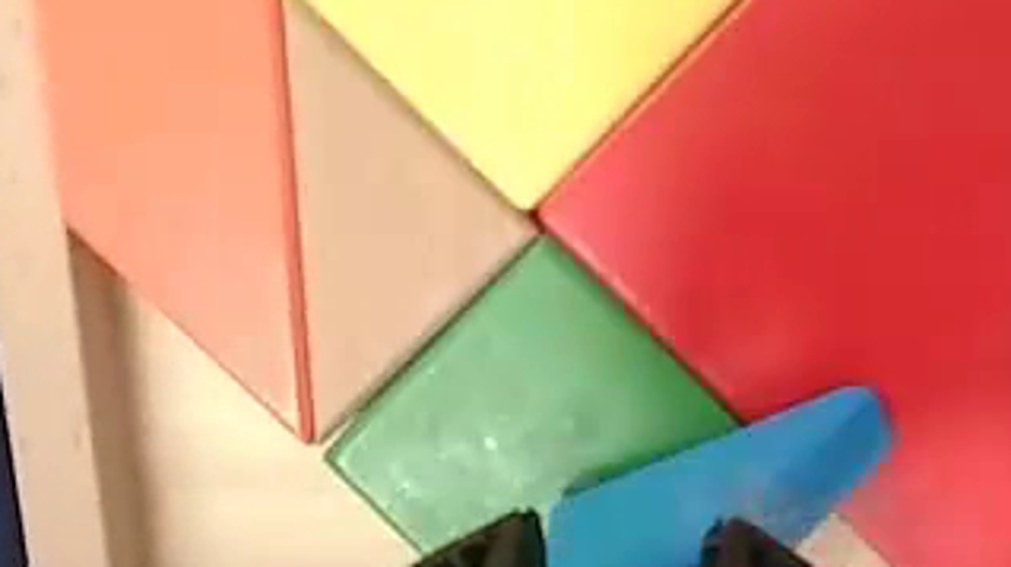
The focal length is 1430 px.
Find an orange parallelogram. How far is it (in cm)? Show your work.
Location: (144, 83)
Edge pixels: (46, 92), (288, 57)
Size in the image = sqrt((288 - 46)^2 + (92 - 57)^2) = 245 px
Physical size: about 2.8 cm
Depth = focal length * physical size / size in the image = 1430 * 2.8 / 245 = 16.3 cm
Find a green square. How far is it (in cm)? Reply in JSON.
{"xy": [524, 422], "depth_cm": 15.5}
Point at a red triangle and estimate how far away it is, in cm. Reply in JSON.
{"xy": [892, 194], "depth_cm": 14.5}
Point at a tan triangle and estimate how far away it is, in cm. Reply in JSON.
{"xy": [388, 194], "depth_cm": 15.4}
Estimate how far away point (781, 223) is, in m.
0.15
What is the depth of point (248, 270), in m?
0.16
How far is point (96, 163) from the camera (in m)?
0.16
